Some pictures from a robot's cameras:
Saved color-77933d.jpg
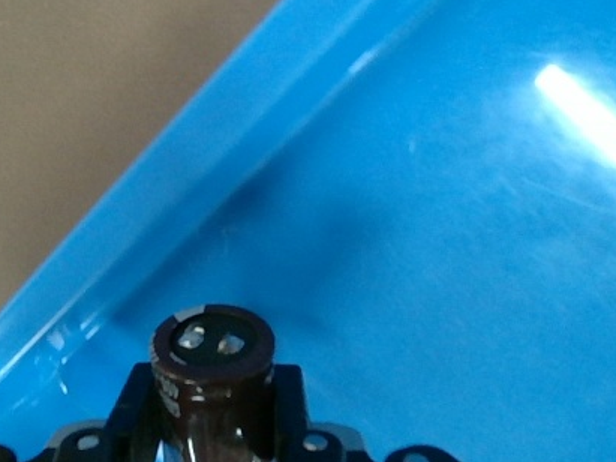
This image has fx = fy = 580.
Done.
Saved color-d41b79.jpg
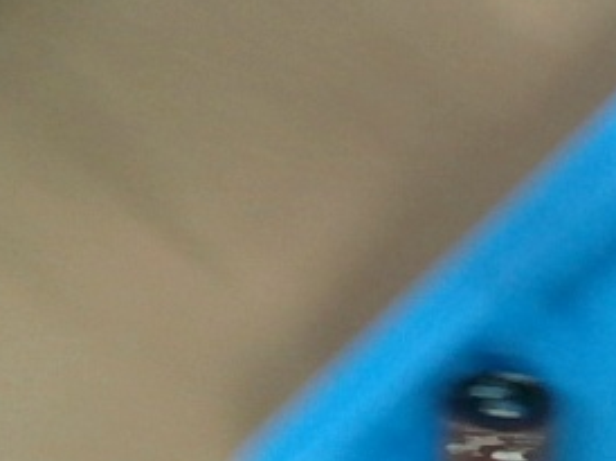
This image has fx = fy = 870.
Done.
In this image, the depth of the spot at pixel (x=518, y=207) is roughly 7 inches.
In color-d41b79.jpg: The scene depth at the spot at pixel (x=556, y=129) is 8 inches.
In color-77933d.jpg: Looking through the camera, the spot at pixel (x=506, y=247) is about 6 inches away.
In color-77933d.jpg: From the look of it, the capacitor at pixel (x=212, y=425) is 5 inches from the camera.
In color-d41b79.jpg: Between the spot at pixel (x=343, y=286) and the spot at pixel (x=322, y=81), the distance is 2 inches.
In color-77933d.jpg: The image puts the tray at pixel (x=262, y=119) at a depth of 5 inches.
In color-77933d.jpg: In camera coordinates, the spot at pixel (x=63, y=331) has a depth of 7 inches.
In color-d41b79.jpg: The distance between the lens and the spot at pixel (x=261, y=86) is 9 inches.
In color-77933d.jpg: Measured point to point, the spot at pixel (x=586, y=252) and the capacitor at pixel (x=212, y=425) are 4 inches apart.
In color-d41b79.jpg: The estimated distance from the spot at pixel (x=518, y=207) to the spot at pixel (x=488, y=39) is 2 inches.
